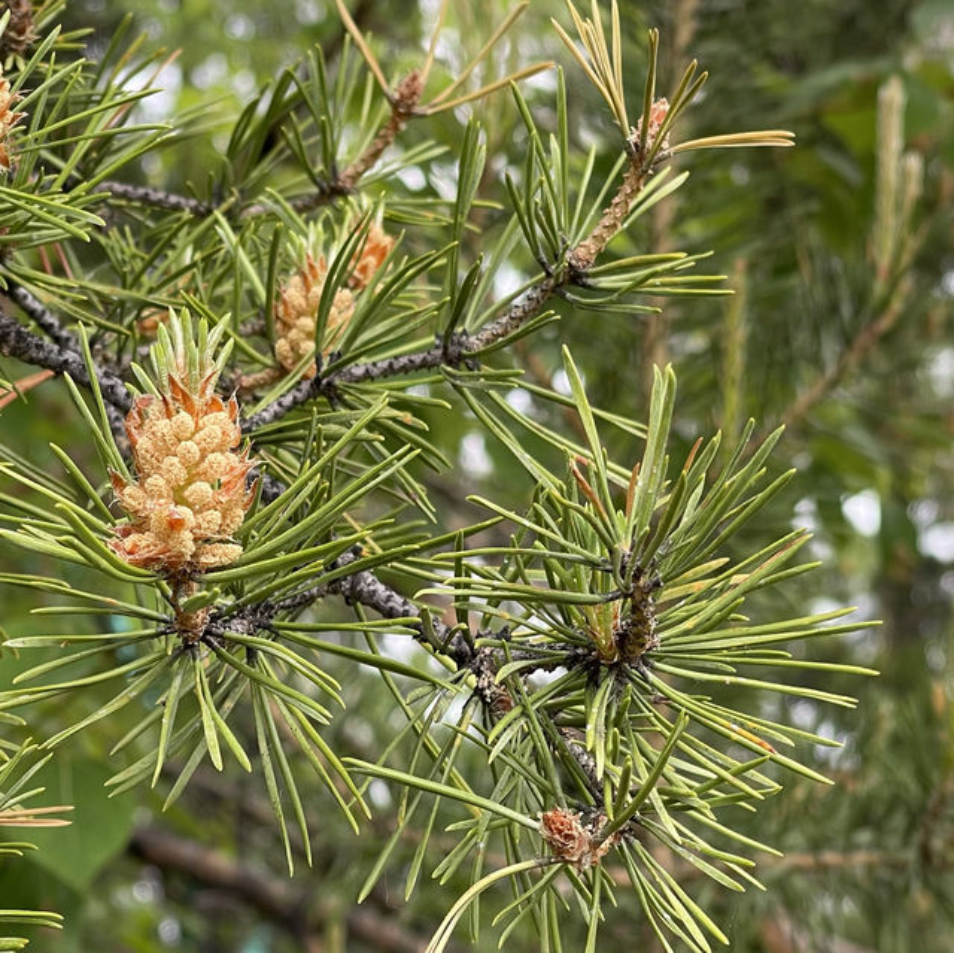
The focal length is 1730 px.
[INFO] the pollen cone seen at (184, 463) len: 1.6 inches
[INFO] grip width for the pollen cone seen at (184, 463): 0.9 inches
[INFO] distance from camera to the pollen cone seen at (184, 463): 11.1 inches
